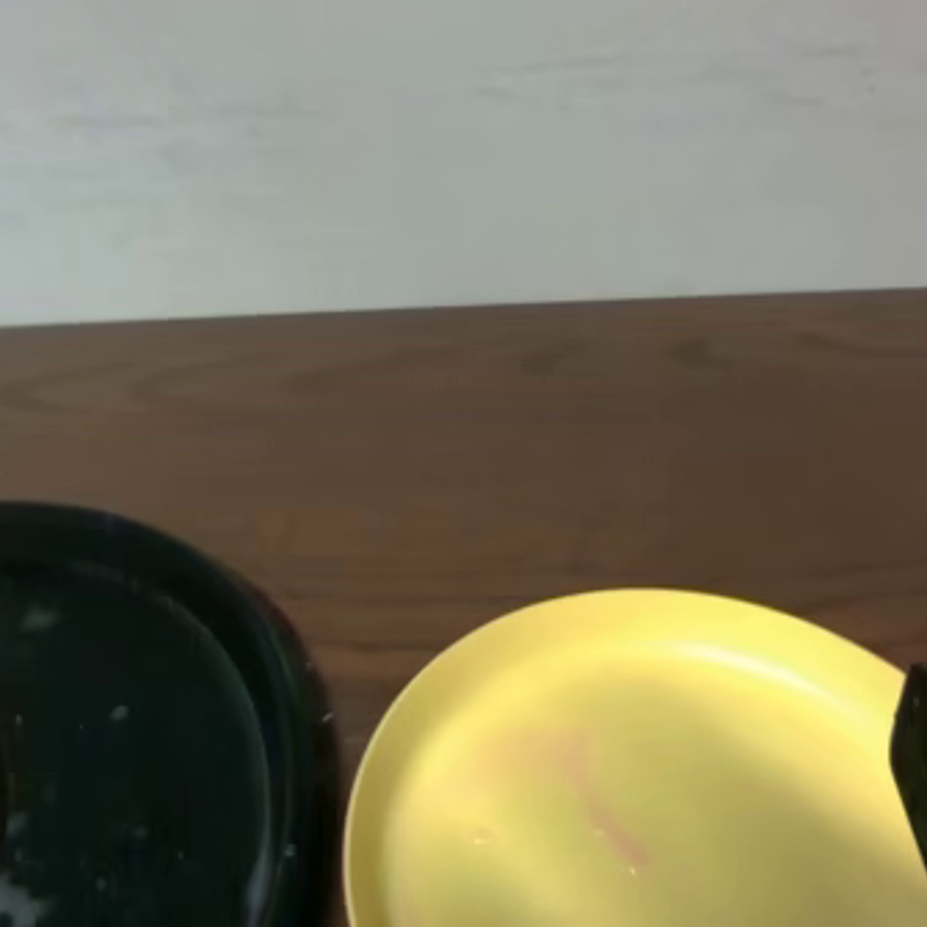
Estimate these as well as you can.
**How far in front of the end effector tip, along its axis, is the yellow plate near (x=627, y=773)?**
14 cm

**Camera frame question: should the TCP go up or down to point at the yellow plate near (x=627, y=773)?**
down

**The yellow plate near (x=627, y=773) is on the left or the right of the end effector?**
right

